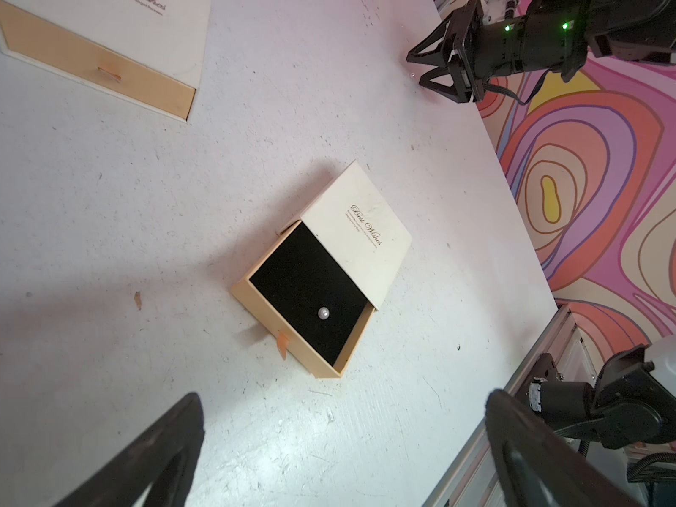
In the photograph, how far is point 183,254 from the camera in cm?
18.2

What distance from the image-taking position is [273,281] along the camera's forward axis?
184 millimetres

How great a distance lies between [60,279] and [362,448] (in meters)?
0.22

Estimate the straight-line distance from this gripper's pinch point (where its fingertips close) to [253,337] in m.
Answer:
0.12

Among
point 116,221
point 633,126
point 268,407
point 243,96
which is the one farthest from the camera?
point 633,126

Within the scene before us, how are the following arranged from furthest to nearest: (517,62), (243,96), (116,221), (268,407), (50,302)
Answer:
(517,62)
(243,96)
(268,407)
(116,221)
(50,302)

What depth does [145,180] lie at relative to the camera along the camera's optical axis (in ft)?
0.59

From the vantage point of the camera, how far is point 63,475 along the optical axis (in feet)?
0.42

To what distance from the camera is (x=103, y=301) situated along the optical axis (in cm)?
15.2

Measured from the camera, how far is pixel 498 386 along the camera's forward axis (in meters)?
0.36

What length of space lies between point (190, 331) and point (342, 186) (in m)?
0.15

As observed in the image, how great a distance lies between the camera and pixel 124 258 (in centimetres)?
16.3

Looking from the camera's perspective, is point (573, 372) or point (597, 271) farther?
point (597, 271)

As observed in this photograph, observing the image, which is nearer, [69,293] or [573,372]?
[69,293]

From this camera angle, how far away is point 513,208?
0.56 m

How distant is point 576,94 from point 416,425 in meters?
0.64

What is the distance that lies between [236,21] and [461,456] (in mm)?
447

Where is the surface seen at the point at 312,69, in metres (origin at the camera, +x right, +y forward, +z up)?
(-0.028, 0.309, 0.189)

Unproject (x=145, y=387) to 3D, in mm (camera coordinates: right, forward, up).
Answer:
(-102, 153, -67)

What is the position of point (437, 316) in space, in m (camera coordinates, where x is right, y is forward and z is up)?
(0.113, 0.320, -0.066)

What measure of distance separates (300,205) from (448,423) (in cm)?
24.7

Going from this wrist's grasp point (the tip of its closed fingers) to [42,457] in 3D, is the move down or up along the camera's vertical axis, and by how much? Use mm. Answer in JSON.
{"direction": "down", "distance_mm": 34}

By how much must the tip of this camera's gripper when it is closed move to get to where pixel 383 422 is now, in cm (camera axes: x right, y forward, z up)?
(3.7, 14.3, -8.3)

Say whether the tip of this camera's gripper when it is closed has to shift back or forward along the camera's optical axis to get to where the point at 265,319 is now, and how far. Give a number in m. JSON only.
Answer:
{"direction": "forward", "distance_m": 0.093}

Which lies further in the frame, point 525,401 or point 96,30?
point 525,401

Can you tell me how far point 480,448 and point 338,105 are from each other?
1.253 feet

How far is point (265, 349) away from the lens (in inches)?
7.77
